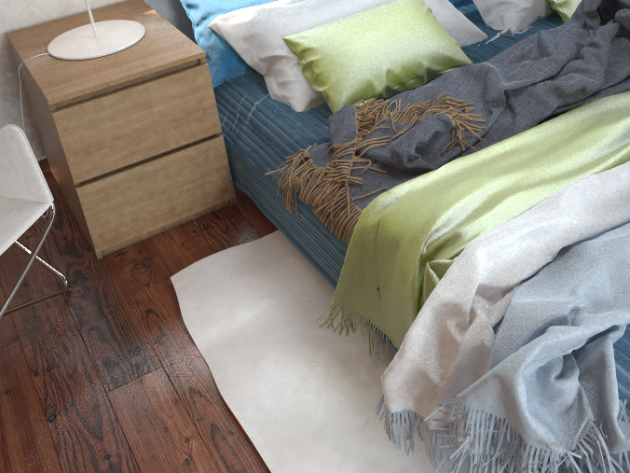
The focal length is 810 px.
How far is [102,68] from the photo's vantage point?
2199mm

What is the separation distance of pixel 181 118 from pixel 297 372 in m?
0.81

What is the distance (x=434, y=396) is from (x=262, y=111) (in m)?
1.12

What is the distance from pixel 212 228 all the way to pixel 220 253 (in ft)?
0.56

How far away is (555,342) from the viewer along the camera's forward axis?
1320 mm

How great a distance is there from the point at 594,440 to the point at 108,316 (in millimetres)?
1300

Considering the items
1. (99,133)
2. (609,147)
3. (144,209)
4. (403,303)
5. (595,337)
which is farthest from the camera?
(144,209)

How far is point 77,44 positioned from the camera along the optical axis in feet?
7.65

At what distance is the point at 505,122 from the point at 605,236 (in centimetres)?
49

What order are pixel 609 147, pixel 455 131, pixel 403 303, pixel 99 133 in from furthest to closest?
pixel 99 133 → pixel 455 131 → pixel 609 147 → pixel 403 303

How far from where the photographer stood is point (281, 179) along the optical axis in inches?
85.7

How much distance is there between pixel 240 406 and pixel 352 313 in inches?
12.3

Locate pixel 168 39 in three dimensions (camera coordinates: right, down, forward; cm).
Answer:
(-42, -56, 231)

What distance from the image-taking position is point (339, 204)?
1.94m

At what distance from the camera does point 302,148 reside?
7.13 feet

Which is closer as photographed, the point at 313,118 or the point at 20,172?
the point at 20,172

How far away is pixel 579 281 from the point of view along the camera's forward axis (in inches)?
56.9

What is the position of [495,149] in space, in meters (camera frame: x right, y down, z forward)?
(0.42, -0.20, 1.86)

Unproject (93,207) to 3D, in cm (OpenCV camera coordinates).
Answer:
(-60, -8, 228)

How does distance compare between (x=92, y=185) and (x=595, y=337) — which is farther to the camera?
(x=92, y=185)

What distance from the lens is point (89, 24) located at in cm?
247

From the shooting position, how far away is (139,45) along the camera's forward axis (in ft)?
7.57

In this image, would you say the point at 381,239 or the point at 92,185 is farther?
the point at 92,185
